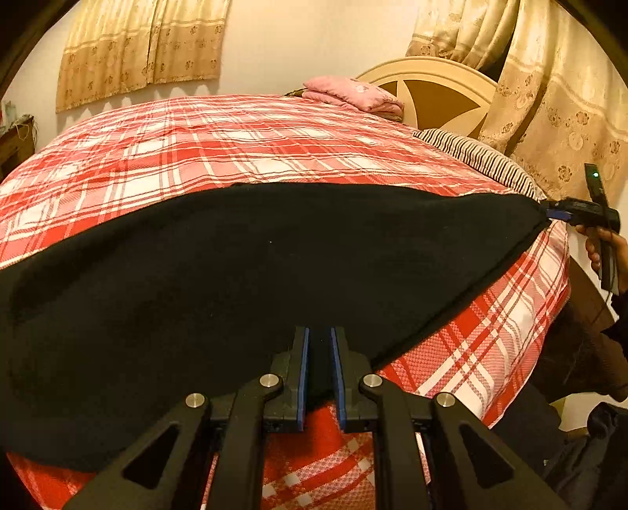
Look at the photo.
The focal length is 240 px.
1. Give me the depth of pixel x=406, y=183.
about 33.5 cm
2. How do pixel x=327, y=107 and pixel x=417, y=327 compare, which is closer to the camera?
pixel x=417, y=327
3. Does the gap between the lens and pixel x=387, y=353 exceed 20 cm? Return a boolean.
false
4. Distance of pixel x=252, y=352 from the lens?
about 11.2 cm
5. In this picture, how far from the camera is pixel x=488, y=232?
about 27.0 cm
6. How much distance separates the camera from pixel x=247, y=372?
about 10.4 cm
